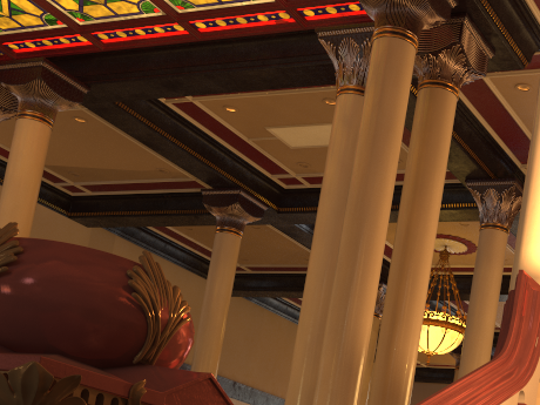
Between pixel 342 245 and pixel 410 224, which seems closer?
pixel 342 245

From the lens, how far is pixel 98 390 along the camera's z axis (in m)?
1.06

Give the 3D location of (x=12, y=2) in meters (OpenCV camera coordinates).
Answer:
(-2.48, -1.85, 11.49)

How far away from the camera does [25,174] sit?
11.7 meters

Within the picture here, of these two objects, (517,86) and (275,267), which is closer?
(517,86)

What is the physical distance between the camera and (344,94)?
9.67 meters

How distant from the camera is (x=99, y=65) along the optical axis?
12.2 meters

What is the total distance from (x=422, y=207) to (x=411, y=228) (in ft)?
0.67

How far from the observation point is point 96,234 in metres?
17.9

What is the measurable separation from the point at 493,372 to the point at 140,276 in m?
1.40

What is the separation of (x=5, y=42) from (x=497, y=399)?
10646mm

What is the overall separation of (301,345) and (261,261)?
9.95 metres

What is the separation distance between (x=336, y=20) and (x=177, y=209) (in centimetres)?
648

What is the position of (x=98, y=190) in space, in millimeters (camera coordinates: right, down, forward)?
(-2578, -102, 16819)

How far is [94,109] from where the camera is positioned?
42.3 ft

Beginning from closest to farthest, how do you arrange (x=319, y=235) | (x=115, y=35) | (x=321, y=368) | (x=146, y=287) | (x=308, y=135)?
(x=146, y=287)
(x=321, y=368)
(x=319, y=235)
(x=115, y=35)
(x=308, y=135)

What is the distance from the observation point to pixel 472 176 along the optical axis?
487 inches

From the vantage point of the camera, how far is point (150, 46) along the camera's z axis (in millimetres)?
11582

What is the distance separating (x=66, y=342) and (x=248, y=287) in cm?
1874

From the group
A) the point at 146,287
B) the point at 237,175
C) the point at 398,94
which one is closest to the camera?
the point at 146,287

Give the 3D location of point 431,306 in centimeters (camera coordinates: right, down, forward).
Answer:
(292, 184, 1895)

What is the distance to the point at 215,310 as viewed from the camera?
46.4ft
